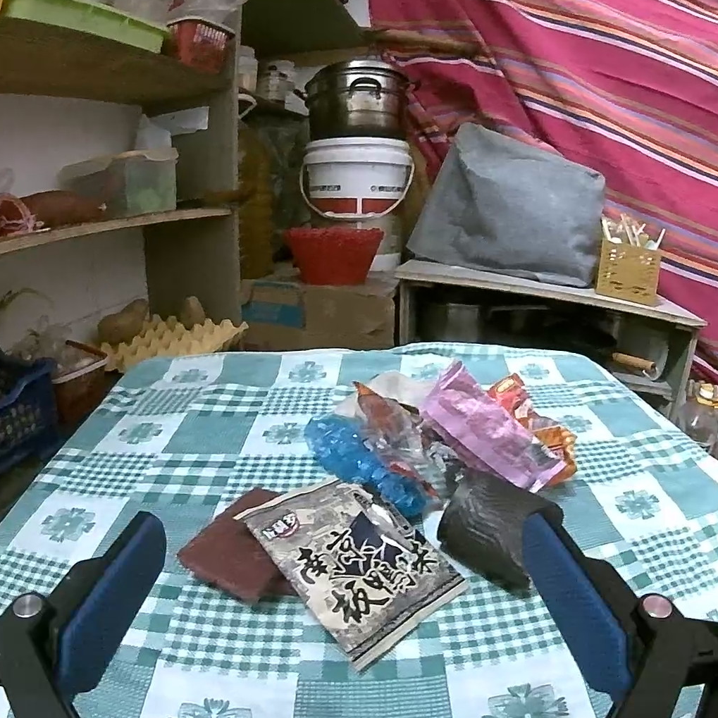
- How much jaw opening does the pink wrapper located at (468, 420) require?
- About 5 cm.
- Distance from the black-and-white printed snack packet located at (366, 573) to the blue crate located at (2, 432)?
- About 48 cm.
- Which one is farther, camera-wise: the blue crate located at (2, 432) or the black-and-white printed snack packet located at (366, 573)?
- The blue crate.
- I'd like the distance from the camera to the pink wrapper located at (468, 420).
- About 28 cm.
